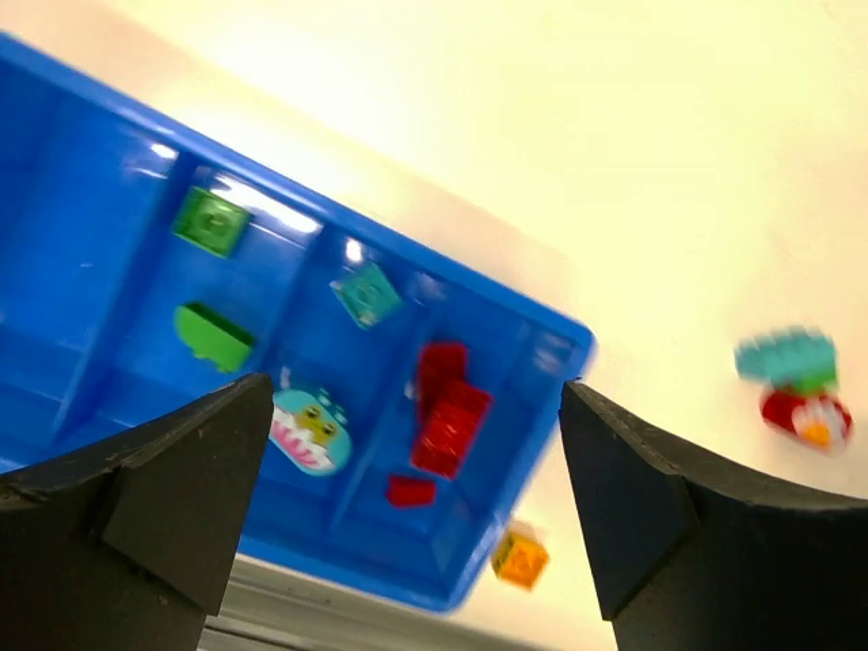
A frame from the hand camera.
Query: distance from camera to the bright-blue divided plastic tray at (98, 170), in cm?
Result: Roughly 32.0 cm
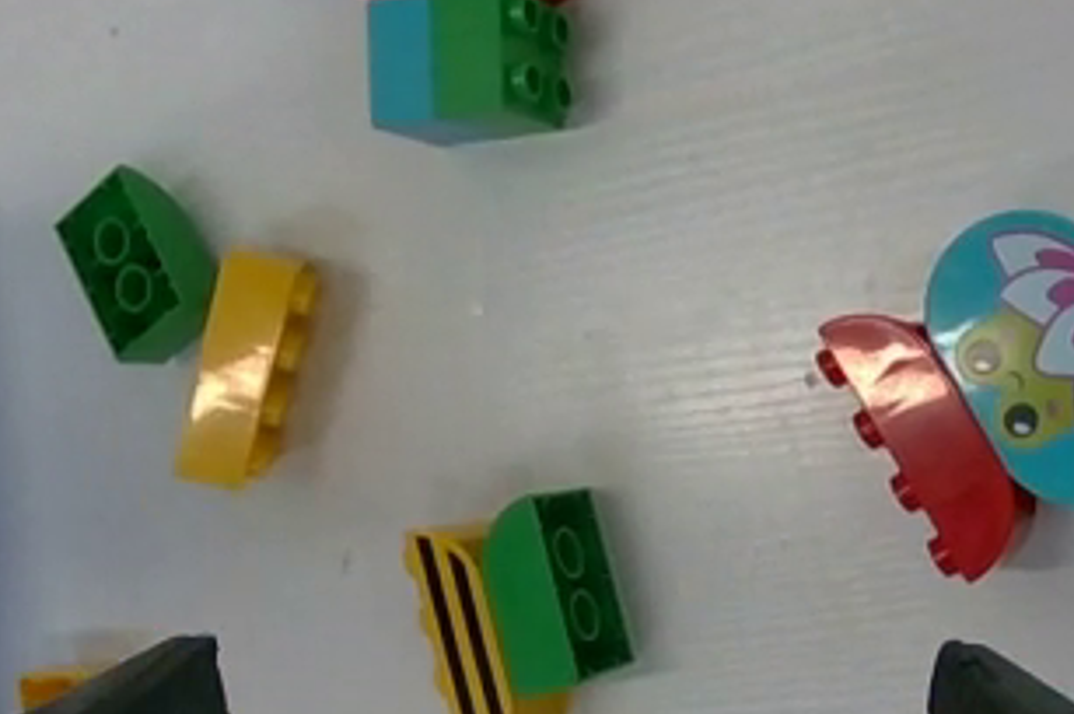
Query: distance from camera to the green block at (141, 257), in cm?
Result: Roughly 39.5 cm
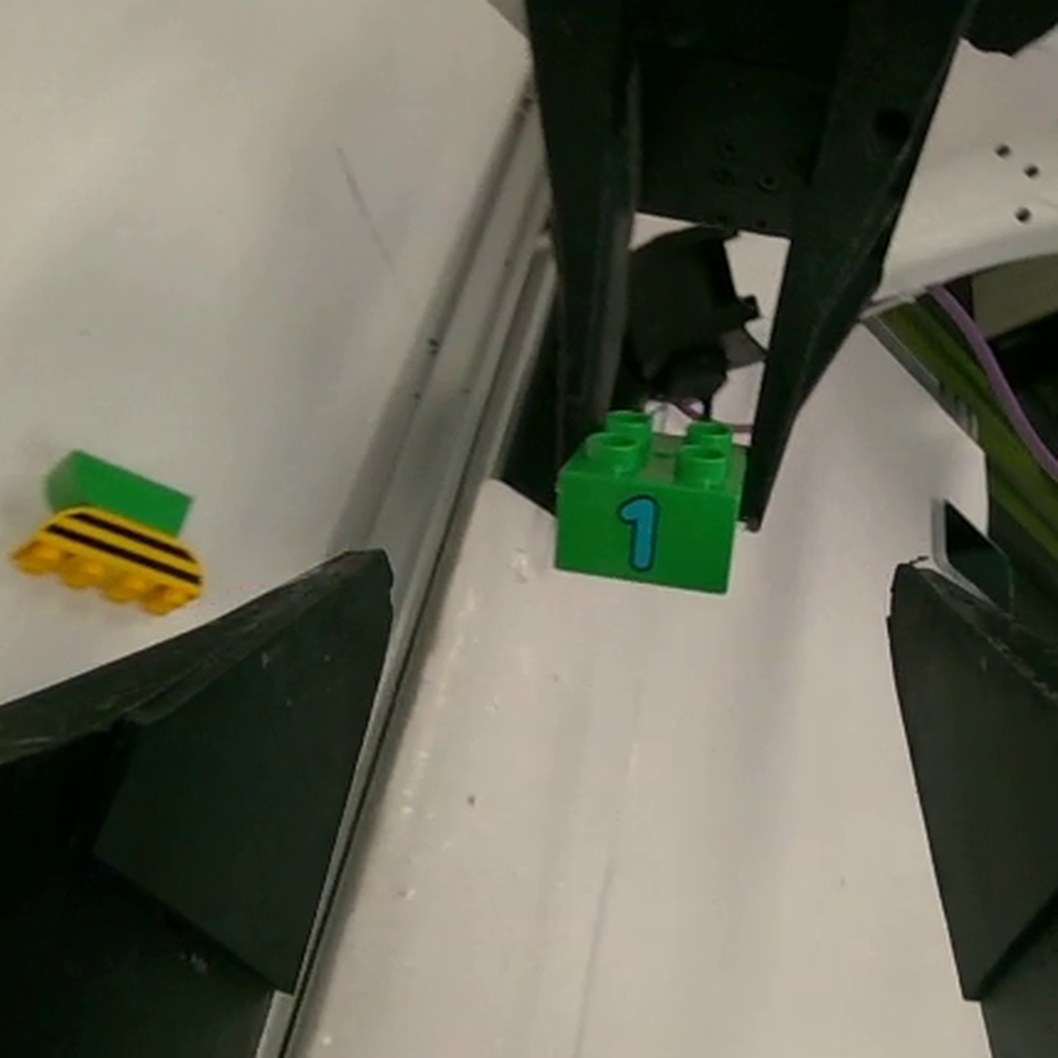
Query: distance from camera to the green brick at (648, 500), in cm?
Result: Roughly 17.0 cm
